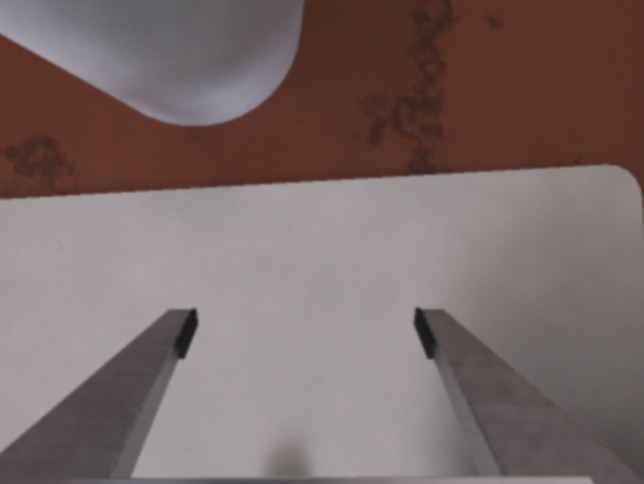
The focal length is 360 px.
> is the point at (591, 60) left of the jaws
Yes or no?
no
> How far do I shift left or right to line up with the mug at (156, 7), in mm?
left: 22 millimeters
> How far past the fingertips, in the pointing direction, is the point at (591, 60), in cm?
6.9 centimeters
